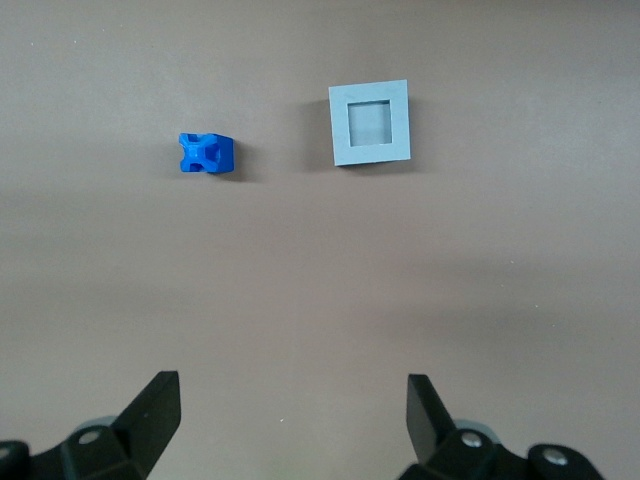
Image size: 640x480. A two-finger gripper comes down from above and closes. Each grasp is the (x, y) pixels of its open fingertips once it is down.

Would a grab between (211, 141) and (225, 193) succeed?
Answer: No

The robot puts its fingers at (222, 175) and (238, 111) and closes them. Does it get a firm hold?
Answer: No

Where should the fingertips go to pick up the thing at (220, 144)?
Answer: [[201, 121], [205, 184]]

